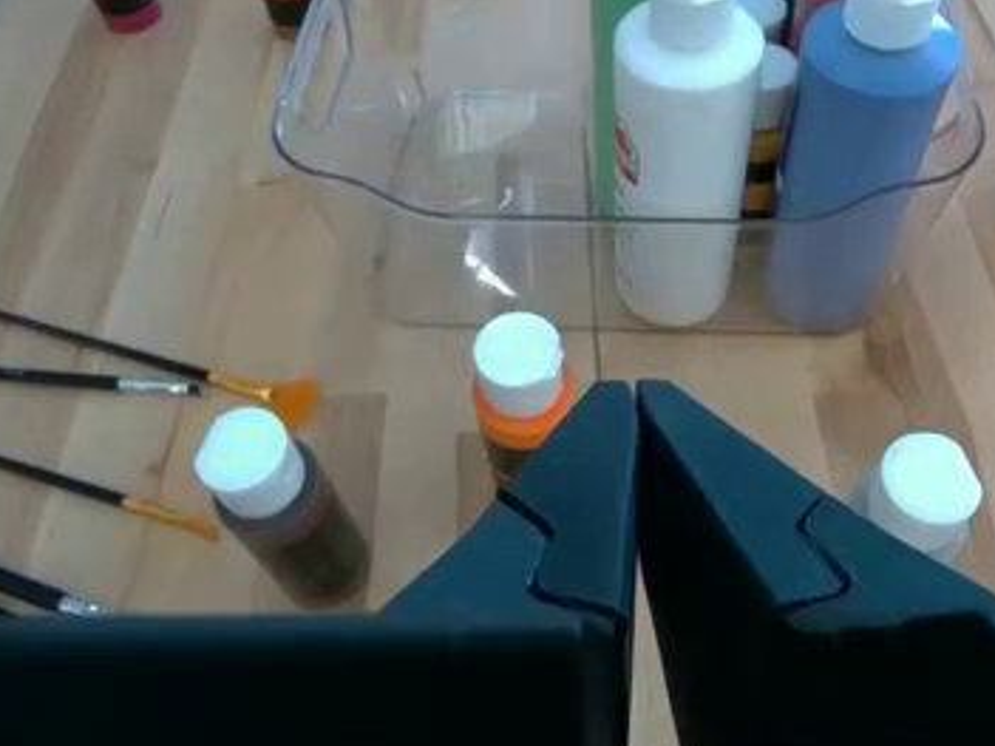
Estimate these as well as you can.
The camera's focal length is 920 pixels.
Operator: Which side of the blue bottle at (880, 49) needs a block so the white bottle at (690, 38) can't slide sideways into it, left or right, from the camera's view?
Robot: Left.
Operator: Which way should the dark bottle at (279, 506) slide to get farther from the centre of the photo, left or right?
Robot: Left.
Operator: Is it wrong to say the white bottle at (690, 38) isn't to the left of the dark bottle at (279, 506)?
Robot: No.
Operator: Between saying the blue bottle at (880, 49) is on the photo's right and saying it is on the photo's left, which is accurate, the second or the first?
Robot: The first.
